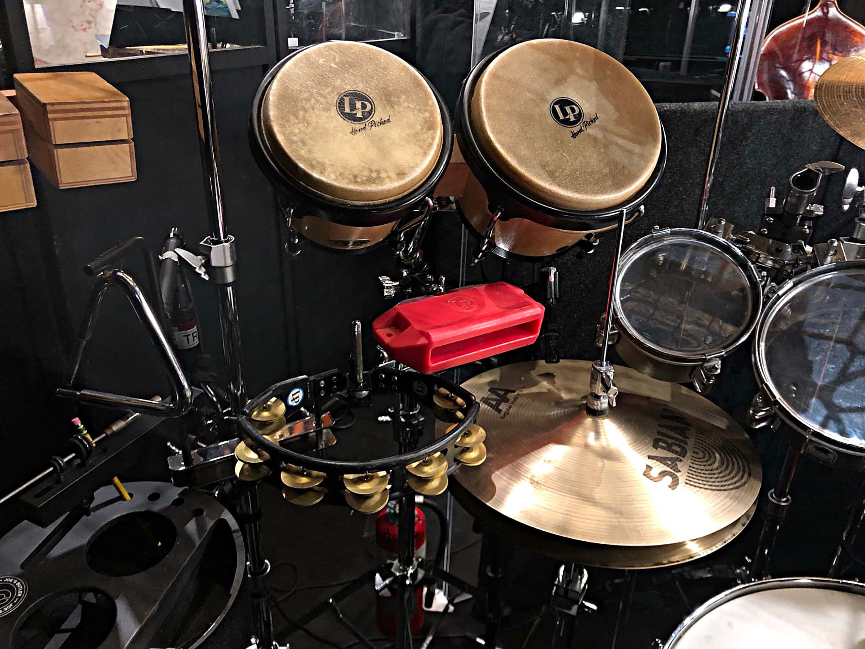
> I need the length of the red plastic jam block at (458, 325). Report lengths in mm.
It's 195mm long.
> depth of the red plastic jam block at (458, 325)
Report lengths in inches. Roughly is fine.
Around 36in.
